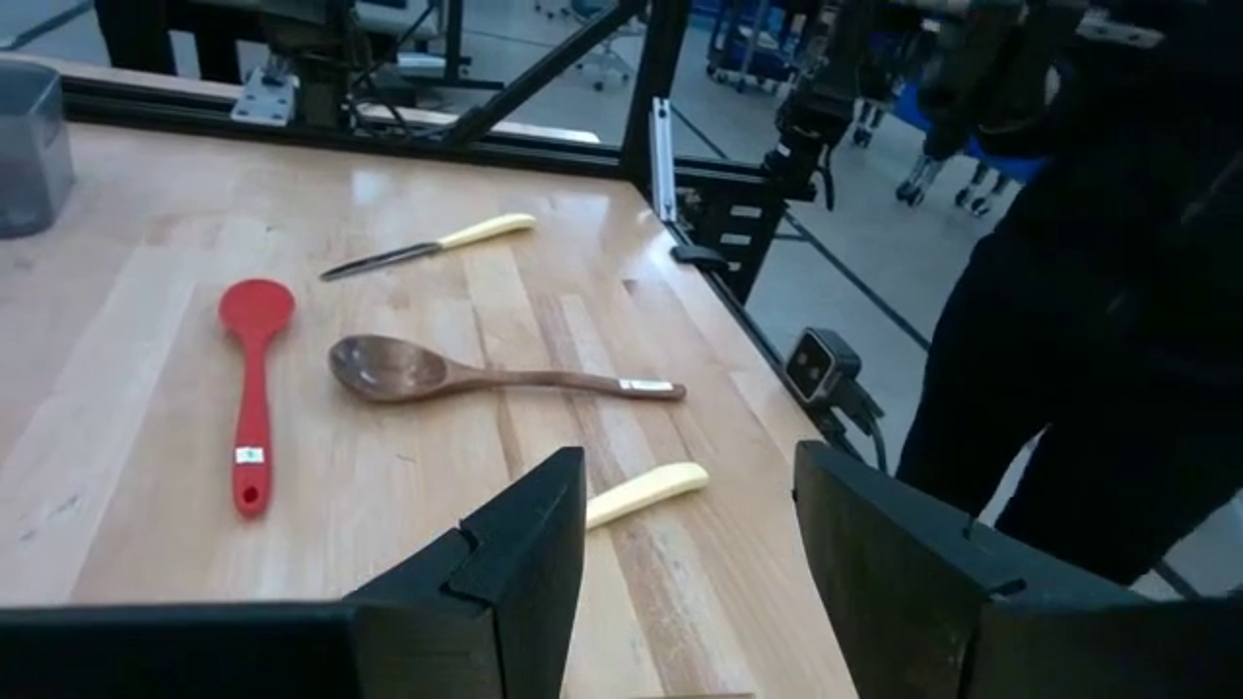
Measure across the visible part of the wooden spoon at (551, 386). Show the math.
Physical size ≈ 22.7 cm
Edge pixels: (330, 364), (679, 399)
Size in pixels = √((679 - 330)² + (399 - 364)²) = 351 px
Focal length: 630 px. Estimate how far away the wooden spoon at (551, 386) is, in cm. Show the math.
Distance = focal length · physical size / size in pixels = 630 · 22.7 / 351 = 40.7 cm
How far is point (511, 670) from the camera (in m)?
0.065
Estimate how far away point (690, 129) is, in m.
3.605
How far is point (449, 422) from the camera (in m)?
0.381
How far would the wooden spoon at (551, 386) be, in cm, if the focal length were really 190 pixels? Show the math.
Distance = focal length · physical size / size in pixels = 190 · 22.7 / 351 = 12.3 cm
